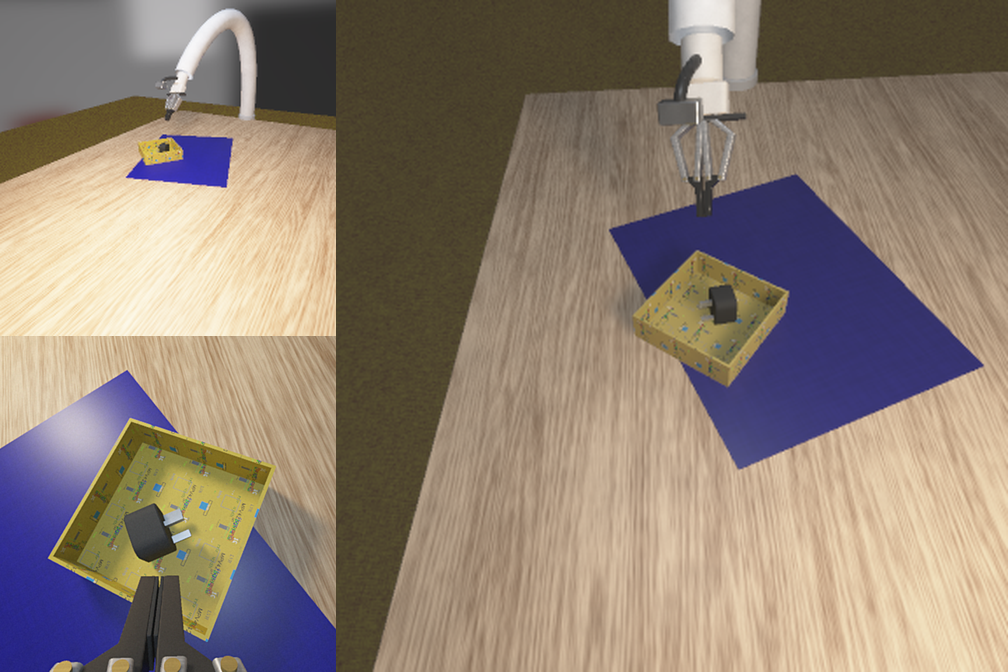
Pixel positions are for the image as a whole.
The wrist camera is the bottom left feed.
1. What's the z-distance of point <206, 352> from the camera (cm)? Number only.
32.5
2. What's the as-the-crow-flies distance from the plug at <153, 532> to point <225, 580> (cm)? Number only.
7.9
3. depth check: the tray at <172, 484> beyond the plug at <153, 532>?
Yes
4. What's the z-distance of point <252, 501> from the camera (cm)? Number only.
24.8
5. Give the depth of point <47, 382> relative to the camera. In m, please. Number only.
0.359
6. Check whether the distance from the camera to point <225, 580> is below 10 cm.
No
